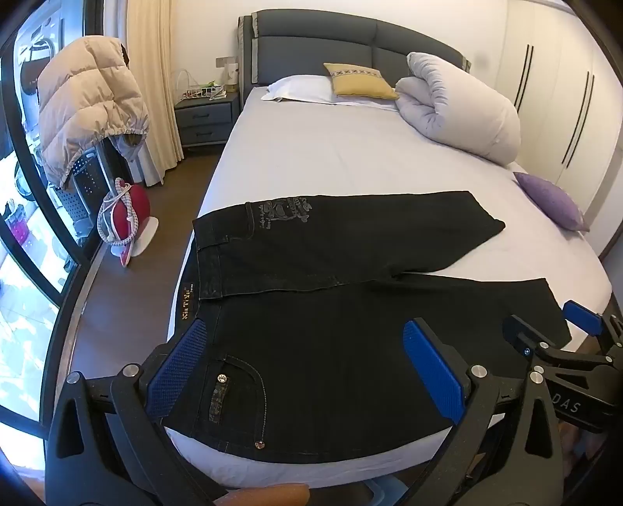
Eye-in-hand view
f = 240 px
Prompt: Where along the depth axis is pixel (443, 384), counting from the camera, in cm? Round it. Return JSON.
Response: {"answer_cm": 7}

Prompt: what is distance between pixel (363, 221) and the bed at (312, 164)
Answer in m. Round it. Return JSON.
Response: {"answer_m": 0.31}

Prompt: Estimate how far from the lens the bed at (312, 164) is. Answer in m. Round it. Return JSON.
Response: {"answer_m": 0.67}

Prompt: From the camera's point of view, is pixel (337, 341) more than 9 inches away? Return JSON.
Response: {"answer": true}

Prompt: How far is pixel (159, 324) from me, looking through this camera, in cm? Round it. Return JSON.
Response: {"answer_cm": 91}

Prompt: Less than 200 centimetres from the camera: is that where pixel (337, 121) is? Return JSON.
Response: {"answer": true}

